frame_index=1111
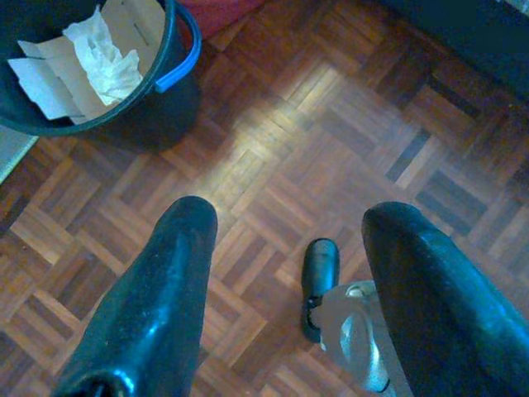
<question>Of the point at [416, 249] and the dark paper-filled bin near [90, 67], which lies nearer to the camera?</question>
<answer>It looks like the point at [416, 249] is nearer.</answer>
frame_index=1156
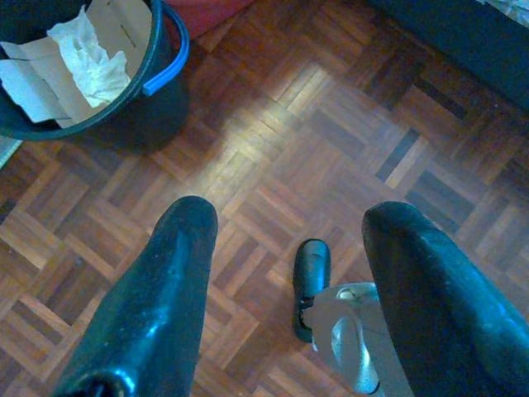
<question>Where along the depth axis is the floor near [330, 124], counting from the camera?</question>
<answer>Maybe 69 centimeters.</answer>
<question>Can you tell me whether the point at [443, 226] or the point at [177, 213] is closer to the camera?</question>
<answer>Going with the point at [177, 213].</answer>
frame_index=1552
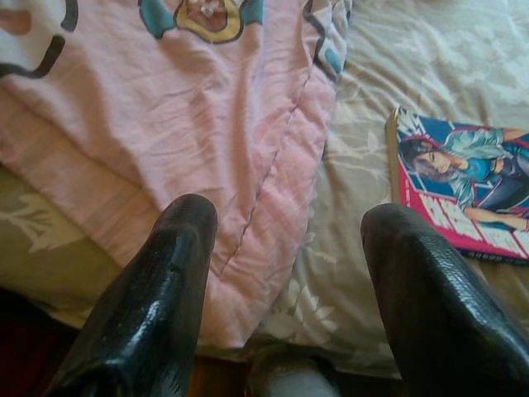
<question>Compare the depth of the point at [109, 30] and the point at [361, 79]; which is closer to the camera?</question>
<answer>The point at [109, 30] is in front.</answer>
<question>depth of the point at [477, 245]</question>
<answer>About 29 centimeters.</answer>
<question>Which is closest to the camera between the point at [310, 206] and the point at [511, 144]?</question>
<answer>It's the point at [310, 206].</answer>
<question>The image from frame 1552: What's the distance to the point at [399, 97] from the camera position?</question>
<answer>Around 39 centimeters.</answer>
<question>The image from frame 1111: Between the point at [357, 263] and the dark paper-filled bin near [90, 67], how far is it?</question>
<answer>About 61 centimeters, straight-line.</answer>
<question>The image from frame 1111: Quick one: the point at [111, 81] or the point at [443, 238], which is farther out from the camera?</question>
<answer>That would be the point at [111, 81].</answer>
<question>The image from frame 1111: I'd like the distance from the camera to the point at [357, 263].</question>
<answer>Looks like 67 centimeters.</answer>
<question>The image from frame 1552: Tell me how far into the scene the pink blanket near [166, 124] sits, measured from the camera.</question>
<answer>Depth: 29 centimeters.</answer>
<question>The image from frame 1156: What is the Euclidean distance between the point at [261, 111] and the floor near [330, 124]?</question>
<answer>It comes to 15 centimeters.</answer>
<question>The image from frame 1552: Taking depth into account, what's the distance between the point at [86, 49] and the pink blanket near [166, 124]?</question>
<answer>Approximately 10 centimeters.</answer>
